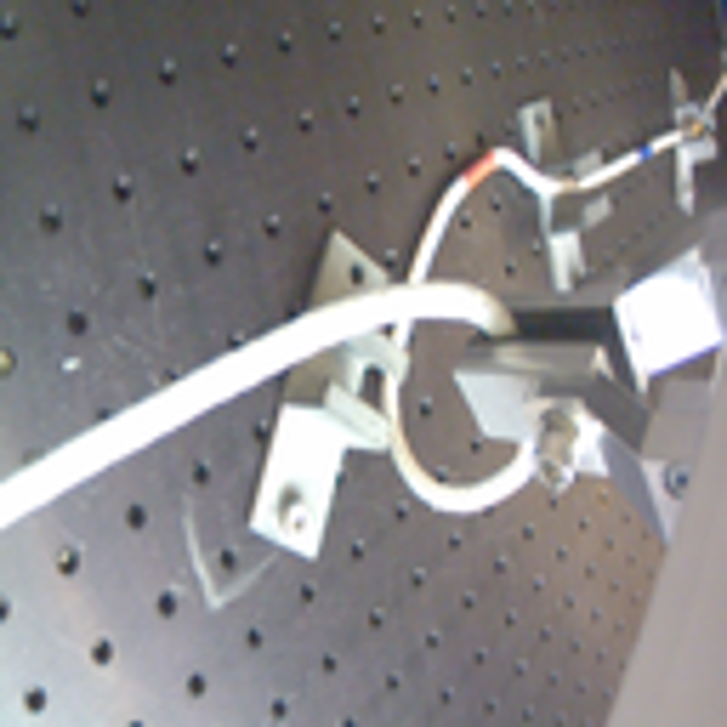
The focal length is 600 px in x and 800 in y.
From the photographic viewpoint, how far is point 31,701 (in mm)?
167

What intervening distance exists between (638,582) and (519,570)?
144 millimetres

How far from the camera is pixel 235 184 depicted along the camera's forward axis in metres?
0.204

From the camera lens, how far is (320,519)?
0.219 meters

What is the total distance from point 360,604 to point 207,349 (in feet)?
0.325

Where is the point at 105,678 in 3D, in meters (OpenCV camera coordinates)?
(-0.081, 0.076, 0.171)

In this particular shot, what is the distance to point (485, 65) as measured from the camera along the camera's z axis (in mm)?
289

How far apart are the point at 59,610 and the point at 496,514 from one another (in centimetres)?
20.0

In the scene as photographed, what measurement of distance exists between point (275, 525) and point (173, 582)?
0.040 metres

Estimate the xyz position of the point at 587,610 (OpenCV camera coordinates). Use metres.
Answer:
(0.139, 0.113, 0.333)

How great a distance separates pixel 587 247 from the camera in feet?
1.117

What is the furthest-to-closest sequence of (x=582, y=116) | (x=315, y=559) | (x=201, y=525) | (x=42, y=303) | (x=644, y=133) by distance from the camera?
(x=644, y=133)
(x=582, y=116)
(x=315, y=559)
(x=201, y=525)
(x=42, y=303)

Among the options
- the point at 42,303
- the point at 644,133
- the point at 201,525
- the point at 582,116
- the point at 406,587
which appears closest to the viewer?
the point at 42,303

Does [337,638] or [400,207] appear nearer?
[337,638]

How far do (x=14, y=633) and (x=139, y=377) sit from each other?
7.2cm

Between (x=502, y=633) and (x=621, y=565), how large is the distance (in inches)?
4.91

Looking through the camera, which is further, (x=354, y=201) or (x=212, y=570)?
(x=354, y=201)

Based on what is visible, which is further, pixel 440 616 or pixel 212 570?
pixel 440 616

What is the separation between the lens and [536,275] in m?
0.308

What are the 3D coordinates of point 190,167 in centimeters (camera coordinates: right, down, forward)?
(-6.0, -5.3, 20.4)

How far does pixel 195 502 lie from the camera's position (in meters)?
0.193

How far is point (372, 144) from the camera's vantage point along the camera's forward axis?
242 millimetres

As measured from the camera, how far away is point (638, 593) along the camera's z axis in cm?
37.6
